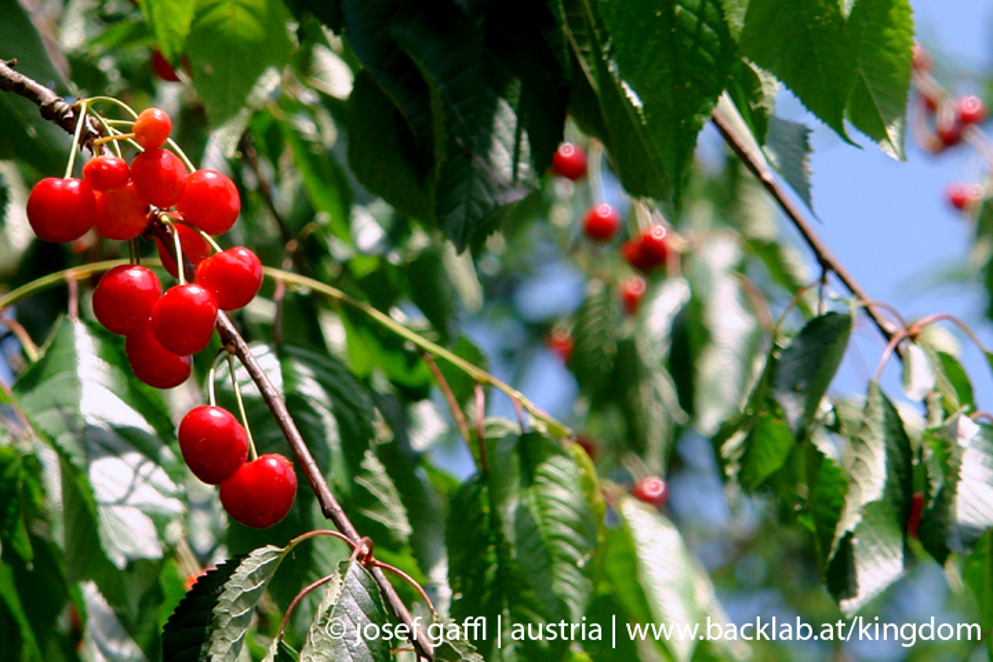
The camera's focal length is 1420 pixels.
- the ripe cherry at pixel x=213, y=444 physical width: 21 mm.
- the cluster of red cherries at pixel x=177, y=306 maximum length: 114 mm.
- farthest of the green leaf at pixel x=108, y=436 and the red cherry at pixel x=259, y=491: The green leaf.
